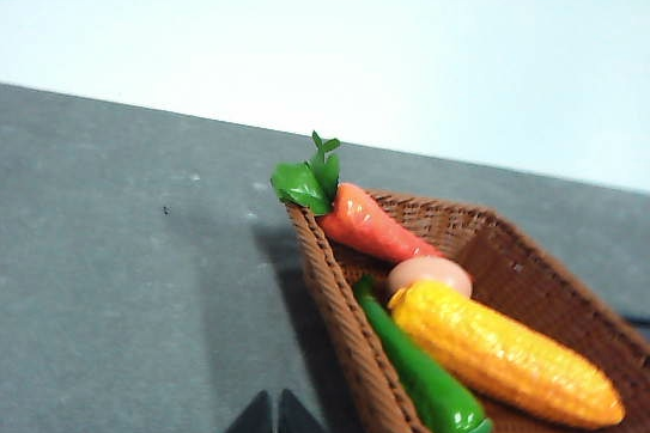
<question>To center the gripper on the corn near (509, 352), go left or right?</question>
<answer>right</answer>
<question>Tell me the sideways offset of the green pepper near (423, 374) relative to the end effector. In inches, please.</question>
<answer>3.0 inches to the right</answer>
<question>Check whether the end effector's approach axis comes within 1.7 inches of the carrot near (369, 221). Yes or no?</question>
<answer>no</answer>
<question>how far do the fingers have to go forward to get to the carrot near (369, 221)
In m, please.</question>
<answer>around 0.268 meters</answer>
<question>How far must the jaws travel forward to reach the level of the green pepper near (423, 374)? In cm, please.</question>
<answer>around 14.1 centimeters</answer>
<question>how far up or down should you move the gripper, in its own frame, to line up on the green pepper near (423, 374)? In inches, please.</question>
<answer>3.0 inches down</answer>
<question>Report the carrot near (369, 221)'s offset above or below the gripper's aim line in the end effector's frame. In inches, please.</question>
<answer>1.1 inches down</answer>
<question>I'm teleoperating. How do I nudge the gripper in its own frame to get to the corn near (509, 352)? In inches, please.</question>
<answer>5.1 inches to the right / 3.0 inches down / 6.5 inches forward</answer>
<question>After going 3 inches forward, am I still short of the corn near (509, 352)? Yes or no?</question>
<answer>yes</answer>
